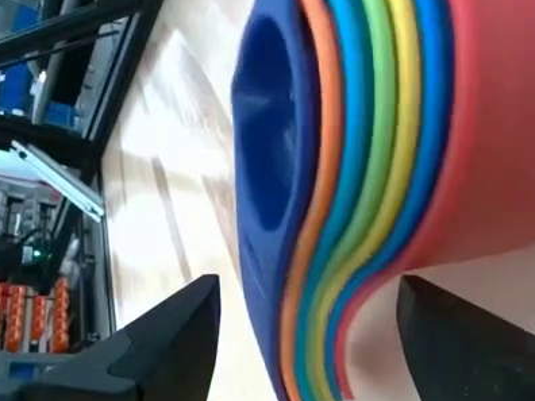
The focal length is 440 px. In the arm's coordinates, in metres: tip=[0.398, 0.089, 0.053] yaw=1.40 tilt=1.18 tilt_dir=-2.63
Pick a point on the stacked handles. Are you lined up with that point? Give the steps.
Stacked handles: pixel (307, 366)
Where the gripper would land if lowered vertically: (311, 294)
Offset right in the image: about -0.007 m
Offset up in the image: about -0.015 m
Image right, in the arm's axes = (cos(yaw), sin(yaw)) = (cos(1.40), sin(1.40)) = (0.170, 0.985)
Image up, in the arm's axes = (-sin(yaw), cos(yaw)) = (-0.985, 0.170)
Move = offset right * image right + offset up * image up = -0.007 * (0.170, 0.985) + (-0.015) * (-0.985, 0.170) = (0.014, -0.009) m
Target = tip + move = (0.398, 0.089) + (0.014, -0.009) = (0.412, 0.080) m
Distance to move = sqrt(0.014^2 + (-0.009)^2) = 0.017 m
Lined up (within 0.02 m)? 0.017 < 0.02, so yes
